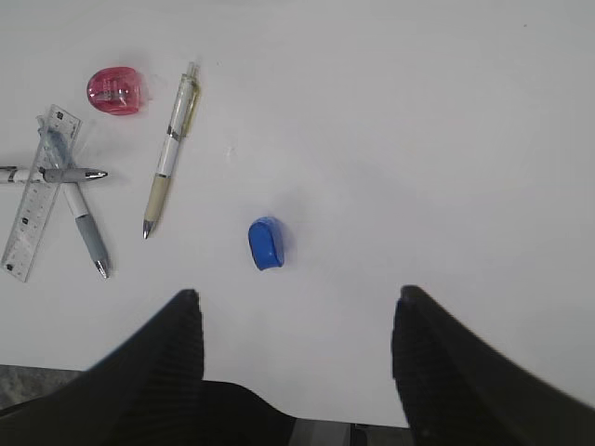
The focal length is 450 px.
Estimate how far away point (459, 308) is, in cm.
34.9
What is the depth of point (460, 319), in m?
0.349
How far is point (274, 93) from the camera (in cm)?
36.8
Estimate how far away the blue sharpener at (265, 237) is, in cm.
34.2
